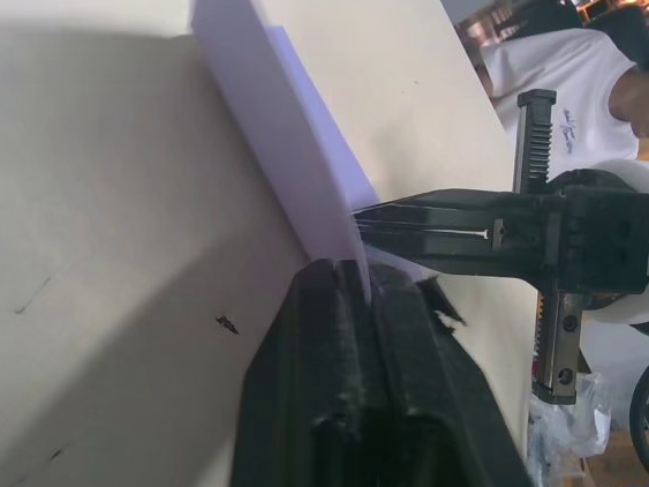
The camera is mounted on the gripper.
<question>How far off is the point at (72, 223) from whoever took this picture?</question>
<answer>Roughly 84 millimetres</answer>
<question>distance the point at (43, 474) and the point at (208, 267)</question>
<answer>Roughly 49 millimetres</answer>
<question>Ranking the point at (168, 224) and the point at (43, 474) by distance from the camera, which comes out farther?</question>
<answer>The point at (168, 224)</answer>
<question>Which one is farther, camera-wise: the point at (208, 267) or the point at (398, 282)?</question>
<answer>The point at (208, 267)</answer>
<question>Estimate, in the real 3D scene, the distance from the point at (72, 223) to the point at (398, 282).</question>
<answer>Roughly 61 millimetres</answer>
<question>So how far is the point at (19, 424) from the point at (254, 394)?</question>
<answer>Roughly 39 millimetres</answer>
<question>The point at (19, 424) is how far from the camera?</question>
<answer>Roughly 68 millimetres</answer>
